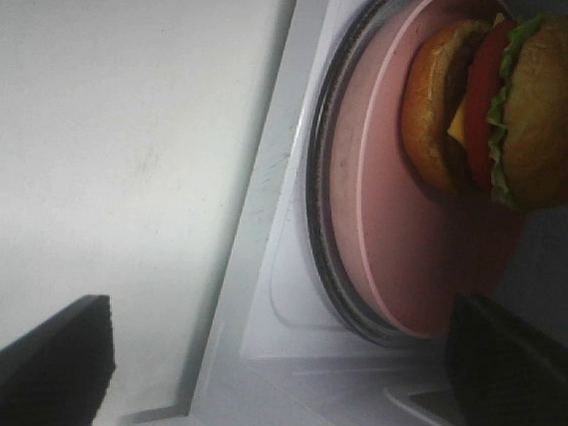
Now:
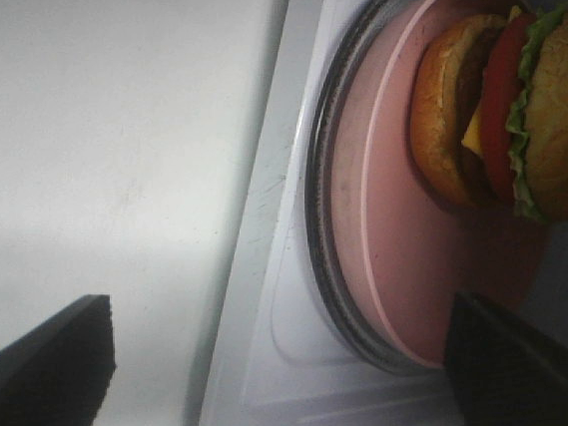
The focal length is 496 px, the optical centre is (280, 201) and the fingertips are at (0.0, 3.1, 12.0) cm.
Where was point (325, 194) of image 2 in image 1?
[324, 172]
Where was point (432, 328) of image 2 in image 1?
[419, 303]
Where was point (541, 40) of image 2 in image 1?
[520, 43]
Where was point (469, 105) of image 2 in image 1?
[455, 99]
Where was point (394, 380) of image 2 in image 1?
[379, 350]
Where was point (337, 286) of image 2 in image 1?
[331, 258]
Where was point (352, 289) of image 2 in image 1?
[345, 261]
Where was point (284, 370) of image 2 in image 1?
[280, 330]
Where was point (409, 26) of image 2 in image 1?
[405, 25]
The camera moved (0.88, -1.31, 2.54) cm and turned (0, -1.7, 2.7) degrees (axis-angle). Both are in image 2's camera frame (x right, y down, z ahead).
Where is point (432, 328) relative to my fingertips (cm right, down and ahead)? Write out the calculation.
Same point in image 1: (419, 303)
Lens distortion: small
Corrected for the turn = (419, 303) rotated by (0, 1.7, -2.7) degrees = (440, 297)
Parallax in y = 297 - 328 = -31 px
Pixels from centre = 297 - 201 = 96 px
Depth = (focal length * move down - pixels from centre * move ahead) / parallax = (496 * (-1.31) - 96 * 2.54) / (-31) = (-649.76 - 243.84) / (-31) = -893.6 / (-31) = 28.8 cm
Right of the camera = (x - centre x) * depth / focal length = (432 - 280) * 28.8 / 496 = 8.8 cm
Down from the camera = (y - centre y) * depth / focal length = (328 - 201) * 28.8 / 496 = 7.4 cm
Offset = (right, down, depth) - fingertips = (8.8, 7.4, 28.8) - (0.0, 3.1, 12.0) = (8.8, 4.3, 16.8) cm
If I closed now, would that point be between the fingertips? no
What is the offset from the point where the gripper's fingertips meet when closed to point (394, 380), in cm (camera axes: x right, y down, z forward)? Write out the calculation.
Same point in image 1: (379, 350)
Lens distortion: small
Corrected for the turn = (379, 350) rotated by (0, 1.7, -2.7) degrees = (401, 346)
Parallax in y = 346 - 380 = -34 px
Pixels from centre = 346 - 201 = 145 px
Depth = (focal length * move down - pixels from centre * move ahead) / parallax = (496 * (-1.31) - 145 * 2.54) / (-34) = (-649.76 - 368.3) / (-34) = -1018.06 / (-34) = 29.9 cm
Right of the camera = (x - centre x) * depth / focal length = (394 - 280) * 29.9 / 496 = 6.9 cm
Down from the camera = (y - centre y) * depth / focal length = (380 - 201) * 29.9 / 496 = 10.8 cm
Offset = (right, down, depth) - fingertips = (6.9, 10.8, 29.9) - (0.0, 3.1, 12.0) = (6.9, 7.7, 17.9) cm
If I closed now, would that point be between the fingertips? no
